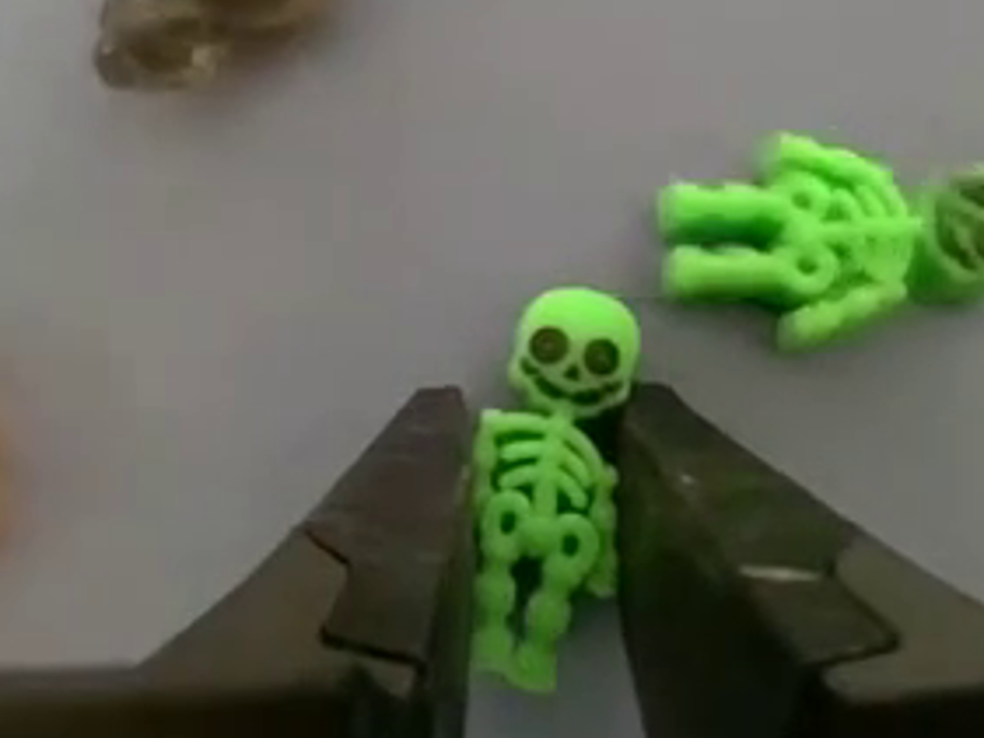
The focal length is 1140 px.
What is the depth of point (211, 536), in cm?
11.0
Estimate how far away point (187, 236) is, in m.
0.116
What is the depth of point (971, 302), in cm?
10.9
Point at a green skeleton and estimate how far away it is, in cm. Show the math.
Pixel: (541, 470)
Edges: (527, 686), (569, 286)
Span in pixels = sqrt((569 - 527)^2 + (686 - 286)^2) = 402 px
Actual span ≈ 3.5 cm
Depth = focal length * actual span / span in pixels = 1140 * 3.5 / 402 = 9.9 cm
